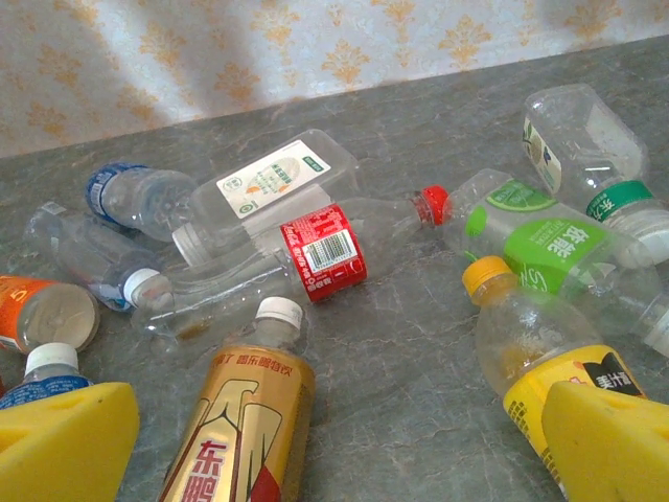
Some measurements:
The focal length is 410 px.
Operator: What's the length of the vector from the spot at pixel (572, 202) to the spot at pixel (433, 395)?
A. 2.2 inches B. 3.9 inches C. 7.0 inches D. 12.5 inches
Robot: C
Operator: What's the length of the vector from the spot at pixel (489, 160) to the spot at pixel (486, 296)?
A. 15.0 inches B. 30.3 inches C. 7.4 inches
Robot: C
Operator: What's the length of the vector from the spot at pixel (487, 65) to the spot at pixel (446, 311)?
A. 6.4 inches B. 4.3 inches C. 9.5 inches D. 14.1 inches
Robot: D
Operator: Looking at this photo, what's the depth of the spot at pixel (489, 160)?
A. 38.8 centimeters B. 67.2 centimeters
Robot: A
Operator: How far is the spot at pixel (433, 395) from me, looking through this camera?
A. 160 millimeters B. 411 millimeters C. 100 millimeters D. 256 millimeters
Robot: D
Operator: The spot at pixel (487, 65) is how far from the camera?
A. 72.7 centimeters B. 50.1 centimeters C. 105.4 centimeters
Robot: B
